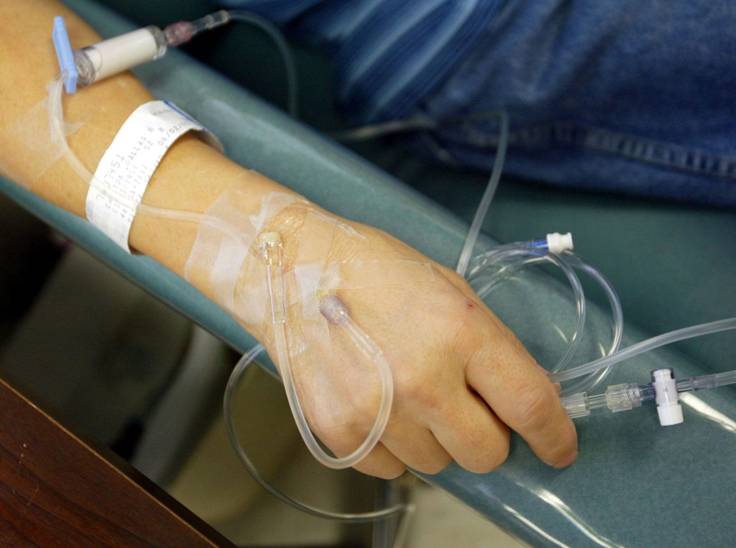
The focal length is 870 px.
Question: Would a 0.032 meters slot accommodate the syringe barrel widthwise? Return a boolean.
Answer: true

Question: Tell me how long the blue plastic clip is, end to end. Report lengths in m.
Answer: about 0.034 meters

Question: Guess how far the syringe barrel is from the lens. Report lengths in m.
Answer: about 0.406 meters

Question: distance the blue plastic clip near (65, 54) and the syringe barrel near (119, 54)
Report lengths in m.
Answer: about 0.029 meters

